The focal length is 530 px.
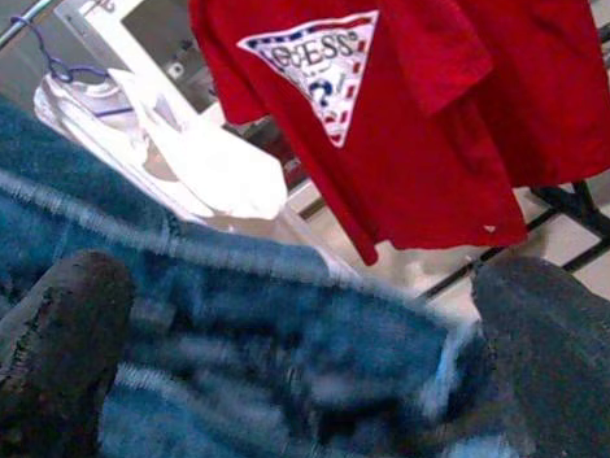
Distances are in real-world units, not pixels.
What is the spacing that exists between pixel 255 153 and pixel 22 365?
2.169 feet

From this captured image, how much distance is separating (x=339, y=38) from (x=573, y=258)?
577 millimetres

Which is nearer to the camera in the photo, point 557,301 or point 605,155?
point 557,301

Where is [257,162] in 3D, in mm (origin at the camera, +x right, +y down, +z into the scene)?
(-65, -89, 711)

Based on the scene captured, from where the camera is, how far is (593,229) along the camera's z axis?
94.7cm

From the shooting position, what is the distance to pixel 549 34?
0.700m

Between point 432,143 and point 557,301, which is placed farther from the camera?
point 432,143

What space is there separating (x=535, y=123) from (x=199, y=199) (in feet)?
1.575

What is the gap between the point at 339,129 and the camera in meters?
0.773

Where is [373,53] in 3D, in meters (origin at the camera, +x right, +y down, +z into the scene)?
(0.085, -0.222, 0.676)

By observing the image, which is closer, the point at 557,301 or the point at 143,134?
the point at 557,301

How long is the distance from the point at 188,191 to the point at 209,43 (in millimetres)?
246

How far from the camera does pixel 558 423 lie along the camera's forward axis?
0.077 meters

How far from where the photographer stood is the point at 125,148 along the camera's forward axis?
2.292 ft

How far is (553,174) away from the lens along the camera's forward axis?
0.814m

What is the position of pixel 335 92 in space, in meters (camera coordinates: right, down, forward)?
(0.041, -0.189, 0.738)

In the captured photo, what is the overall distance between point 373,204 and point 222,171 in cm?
26.9

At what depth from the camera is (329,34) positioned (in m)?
0.684

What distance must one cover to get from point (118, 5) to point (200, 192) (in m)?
0.648

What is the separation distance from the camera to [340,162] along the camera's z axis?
2.660 ft

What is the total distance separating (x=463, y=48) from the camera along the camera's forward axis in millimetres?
620
